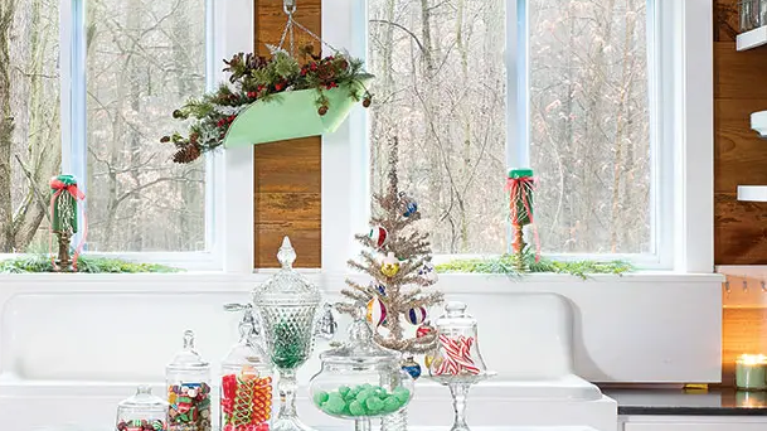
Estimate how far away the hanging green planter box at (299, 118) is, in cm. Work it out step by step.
Edge pixels: (231, 124), (357, 104)
Physical span ≈ 35.9 cm
Span in pixels = √((357 − 231)² + (124 − 104)²) = 128 px
Focal length ≈ 1510 px
Distance = focal length × physical span / span in pixels = 1510 × 35.9 / 128 = 423.5 cm
